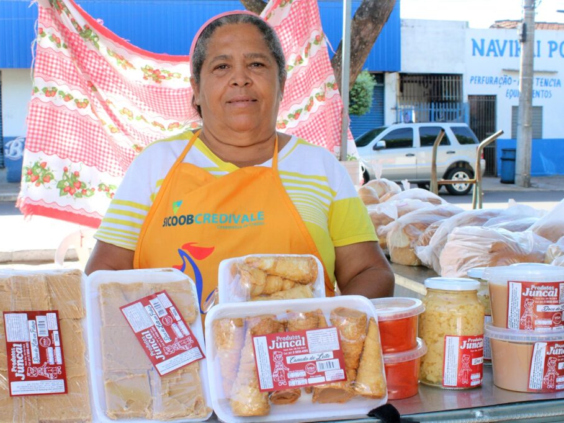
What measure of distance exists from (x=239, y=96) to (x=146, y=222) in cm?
52

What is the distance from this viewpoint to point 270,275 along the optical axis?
1594 millimetres

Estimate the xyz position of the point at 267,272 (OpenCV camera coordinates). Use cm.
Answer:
(-4, 15, 159)

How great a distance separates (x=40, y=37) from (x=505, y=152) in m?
16.7

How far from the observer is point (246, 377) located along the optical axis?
1.37 meters

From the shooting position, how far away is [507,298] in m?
1.60

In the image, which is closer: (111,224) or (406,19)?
(111,224)

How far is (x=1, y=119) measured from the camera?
59.9 feet

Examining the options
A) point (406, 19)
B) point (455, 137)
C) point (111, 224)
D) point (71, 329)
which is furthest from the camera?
point (406, 19)

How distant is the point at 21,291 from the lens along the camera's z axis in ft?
4.68

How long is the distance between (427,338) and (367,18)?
3.83 meters

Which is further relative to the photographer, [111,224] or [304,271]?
[111,224]

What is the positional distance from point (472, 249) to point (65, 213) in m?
2.59

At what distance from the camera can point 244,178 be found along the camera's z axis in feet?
6.86

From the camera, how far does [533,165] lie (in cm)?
2157

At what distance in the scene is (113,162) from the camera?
428cm

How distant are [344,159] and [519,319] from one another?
296cm

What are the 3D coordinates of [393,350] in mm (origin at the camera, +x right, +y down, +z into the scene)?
(263, 328, 1524)

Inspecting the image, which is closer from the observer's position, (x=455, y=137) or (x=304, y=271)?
(x=304, y=271)

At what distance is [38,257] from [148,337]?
763 centimetres

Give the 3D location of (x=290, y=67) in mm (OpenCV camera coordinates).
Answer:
(60, -997, 4455)

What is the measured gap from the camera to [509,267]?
166 cm

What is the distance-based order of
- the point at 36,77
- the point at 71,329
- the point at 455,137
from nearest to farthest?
the point at 71,329, the point at 36,77, the point at 455,137
